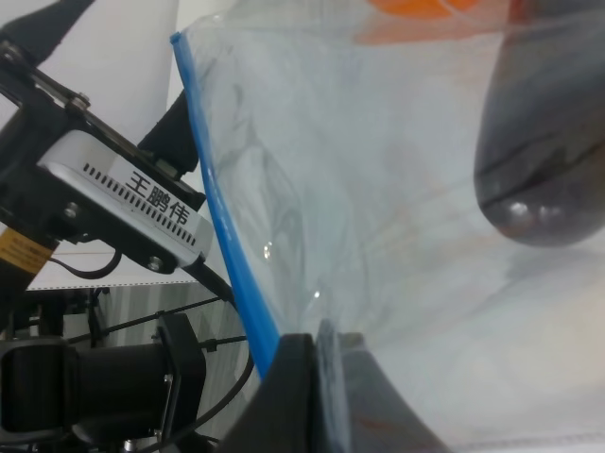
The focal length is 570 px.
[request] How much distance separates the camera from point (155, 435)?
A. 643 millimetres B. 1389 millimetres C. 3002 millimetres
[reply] A
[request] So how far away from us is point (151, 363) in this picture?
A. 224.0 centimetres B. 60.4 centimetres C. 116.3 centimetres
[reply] B
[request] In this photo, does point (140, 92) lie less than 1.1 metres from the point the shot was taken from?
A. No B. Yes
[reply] B
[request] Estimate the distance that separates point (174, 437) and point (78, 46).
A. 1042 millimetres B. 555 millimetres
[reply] B
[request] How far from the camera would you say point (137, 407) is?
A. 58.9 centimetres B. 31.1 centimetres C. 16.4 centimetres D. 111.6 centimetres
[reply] A
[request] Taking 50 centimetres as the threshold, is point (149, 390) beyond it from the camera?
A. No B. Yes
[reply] B
